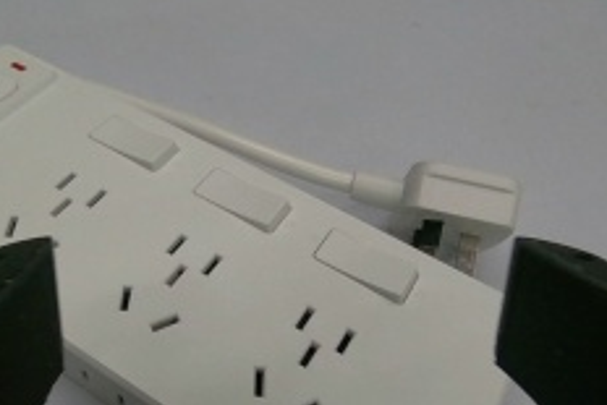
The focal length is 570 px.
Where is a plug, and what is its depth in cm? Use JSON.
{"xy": [456, 210], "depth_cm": 17.9}
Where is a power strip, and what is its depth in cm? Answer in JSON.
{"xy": [276, 335], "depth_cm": 15.6}
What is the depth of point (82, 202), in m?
0.178
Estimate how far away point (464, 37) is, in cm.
28.6
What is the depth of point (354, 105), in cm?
25.0
